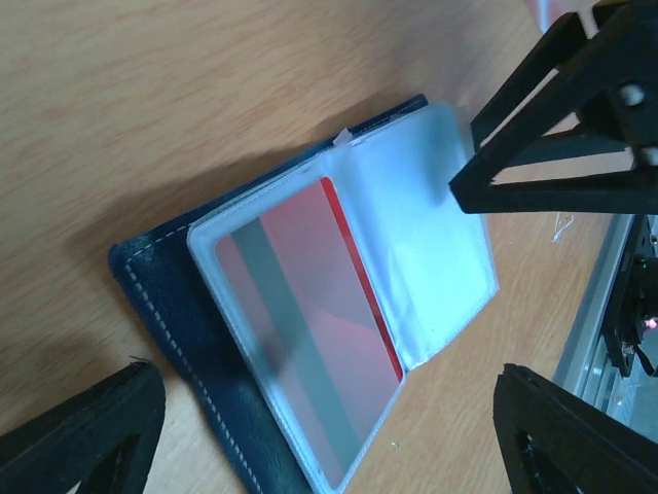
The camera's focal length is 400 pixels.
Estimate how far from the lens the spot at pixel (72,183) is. 3.8 inches
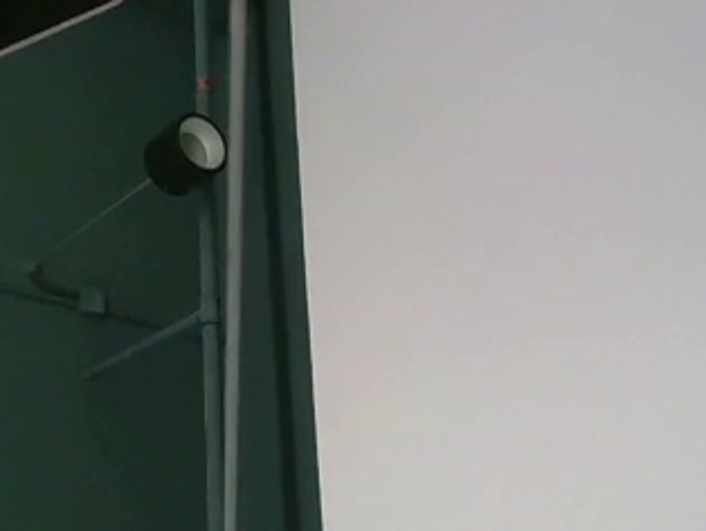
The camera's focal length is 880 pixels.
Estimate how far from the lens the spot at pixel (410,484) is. 25.6 inches
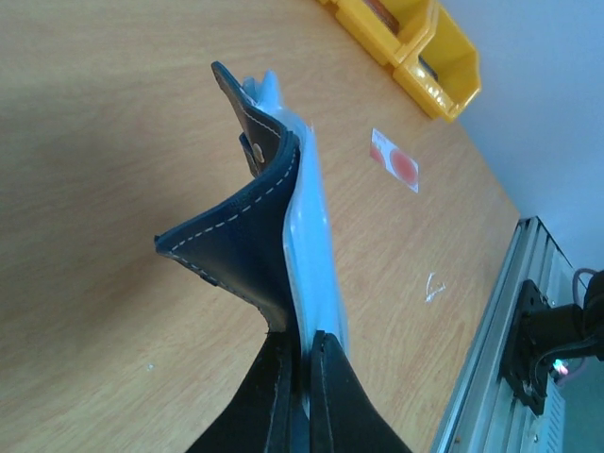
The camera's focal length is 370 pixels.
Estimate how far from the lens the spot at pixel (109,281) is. 8.3 inches
